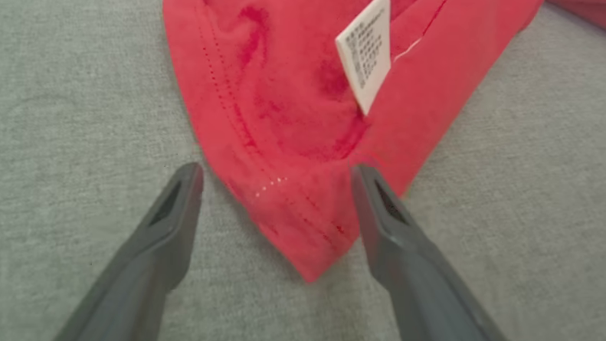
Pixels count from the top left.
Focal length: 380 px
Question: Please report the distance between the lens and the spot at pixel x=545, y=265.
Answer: 13.3 centimeters

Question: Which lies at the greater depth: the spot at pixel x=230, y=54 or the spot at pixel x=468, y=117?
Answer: the spot at pixel x=468, y=117

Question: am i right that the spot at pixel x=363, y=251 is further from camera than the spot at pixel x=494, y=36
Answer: no

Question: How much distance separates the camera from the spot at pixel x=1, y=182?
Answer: 10.1 centimeters

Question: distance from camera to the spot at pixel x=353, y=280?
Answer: 11.2 centimeters

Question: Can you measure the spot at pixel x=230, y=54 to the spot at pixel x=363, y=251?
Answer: 8.0 centimeters

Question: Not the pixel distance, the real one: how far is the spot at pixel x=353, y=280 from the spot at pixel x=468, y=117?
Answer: 9.4 centimeters

